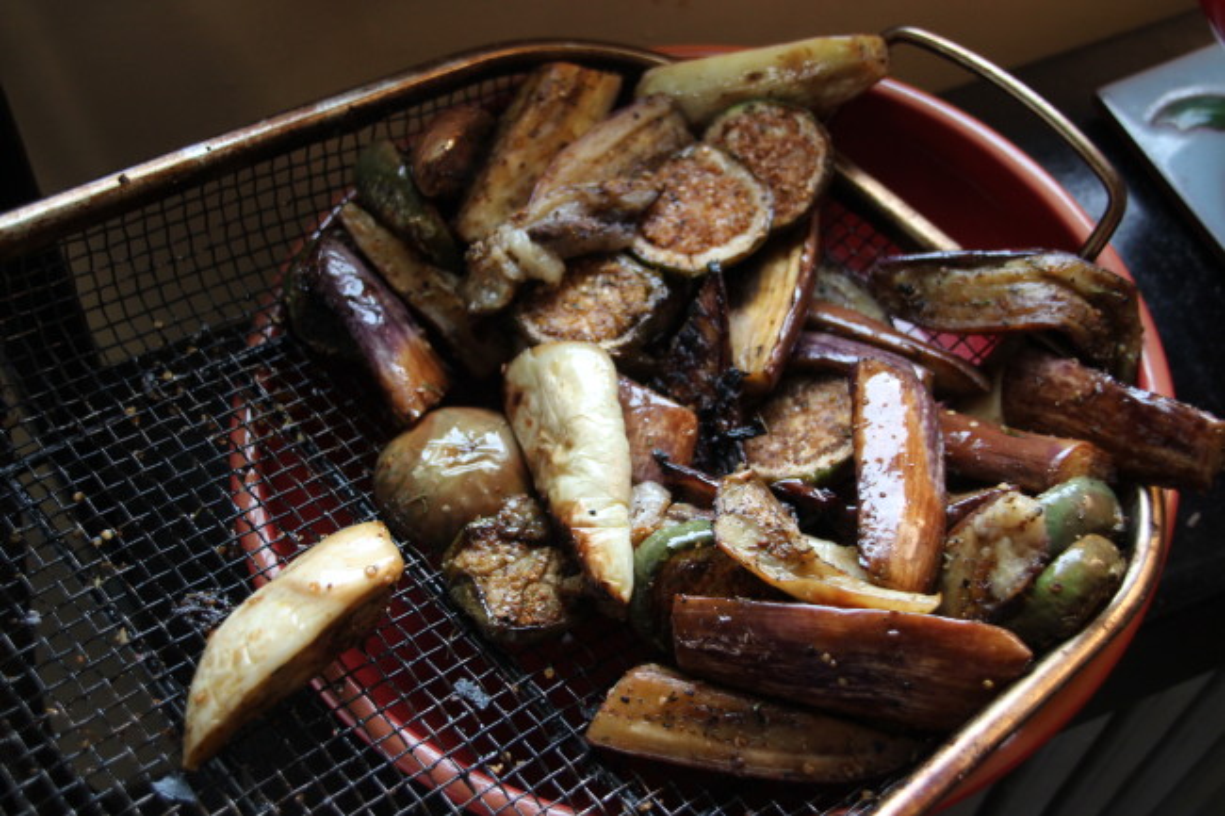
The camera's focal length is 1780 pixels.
How wide should I open the fingers to get around the sliced eggplant round seen at <703, 213>?
1) 7.3 cm 2) 12.6 cm 3) 21.7 cm 4) 4.2 cm
4) 4.2 cm
Width across the wedge of grilled vegetable seen at <850, 656>, please.
1) 1.4 cm 2) 4.9 cm 3) 9.2 cm 4) 2.6 cm
4) 2.6 cm
how wide the red bowl interior is?
1) 120.5 cm 2) 56.5 cm 3) 12.4 cm 4) 26.5 cm
4) 26.5 cm
Edge to edge, how wide is the white eggplant flesh seen at <577, 453>?
1) 2.8 cm 2) 4.2 cm
1) 2.8 cm
Camera-to-wedge of grilled vegetable seen at <850, 656> range?
1) 12.3 cm 2) 45.6 cm 3) 87.6 cm 4) 23.7 cm
2) 45.6 cm
What's the z-distance of the curved metal handle from the camera?
1) 99.2 cm 2) 17.1 cm 3) 30.7 cm 4) 55.2 cm
4) 55.2 cm
